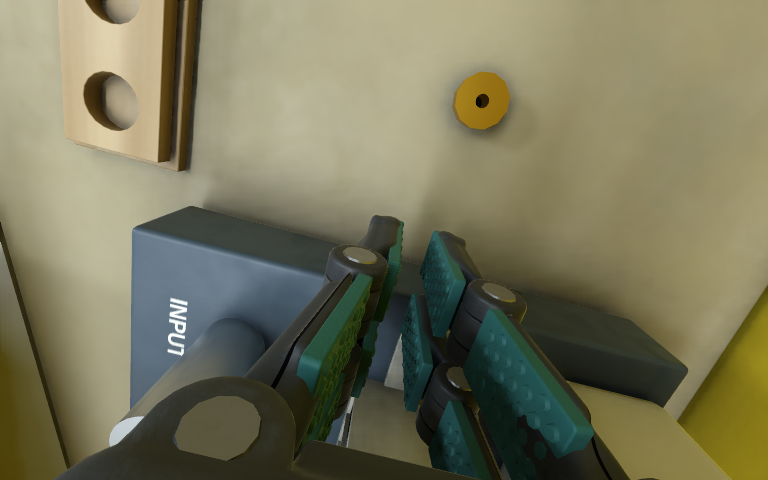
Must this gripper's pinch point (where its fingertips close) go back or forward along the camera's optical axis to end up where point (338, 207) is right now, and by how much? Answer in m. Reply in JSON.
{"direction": "forward", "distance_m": 0.074}

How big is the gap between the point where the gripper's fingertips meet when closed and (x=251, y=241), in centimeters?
8.8

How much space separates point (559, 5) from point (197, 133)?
20.3cm

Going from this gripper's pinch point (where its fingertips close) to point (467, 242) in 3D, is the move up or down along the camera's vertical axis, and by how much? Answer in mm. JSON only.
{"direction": "up", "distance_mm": 21}

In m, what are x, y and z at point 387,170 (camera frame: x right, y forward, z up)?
(0.002, 0.193, 0.040)

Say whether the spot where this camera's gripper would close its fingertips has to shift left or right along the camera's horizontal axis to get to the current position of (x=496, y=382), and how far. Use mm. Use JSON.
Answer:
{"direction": "right", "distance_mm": 17}

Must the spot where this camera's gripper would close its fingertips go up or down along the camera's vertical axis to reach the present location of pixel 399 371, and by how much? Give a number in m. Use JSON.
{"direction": "down", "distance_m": 0.044}

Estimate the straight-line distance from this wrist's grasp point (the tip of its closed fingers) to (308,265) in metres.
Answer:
0.056

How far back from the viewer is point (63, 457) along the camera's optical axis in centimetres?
27.6

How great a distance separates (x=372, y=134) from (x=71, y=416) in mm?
326

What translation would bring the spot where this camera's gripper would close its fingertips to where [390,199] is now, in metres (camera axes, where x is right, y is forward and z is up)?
(-0.003, 0.071, 0.047)

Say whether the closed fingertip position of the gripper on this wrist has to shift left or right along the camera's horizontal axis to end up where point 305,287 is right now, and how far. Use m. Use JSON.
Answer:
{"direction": "left", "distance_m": 0.044}

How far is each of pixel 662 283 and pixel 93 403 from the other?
419 mm

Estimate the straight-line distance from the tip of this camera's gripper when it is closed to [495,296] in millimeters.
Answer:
48

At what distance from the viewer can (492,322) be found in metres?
0.078

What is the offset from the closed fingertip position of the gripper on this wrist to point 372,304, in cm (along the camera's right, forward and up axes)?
(-1.0, -4.0, 0.5)

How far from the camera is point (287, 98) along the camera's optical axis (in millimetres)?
182

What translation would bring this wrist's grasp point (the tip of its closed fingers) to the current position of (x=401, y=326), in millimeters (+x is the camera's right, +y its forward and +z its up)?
(1, 22, -17)

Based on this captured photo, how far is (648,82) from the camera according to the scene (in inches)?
6.80

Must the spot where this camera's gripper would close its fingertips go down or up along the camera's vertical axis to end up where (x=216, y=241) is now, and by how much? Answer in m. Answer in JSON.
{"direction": "up", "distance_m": 0.022}
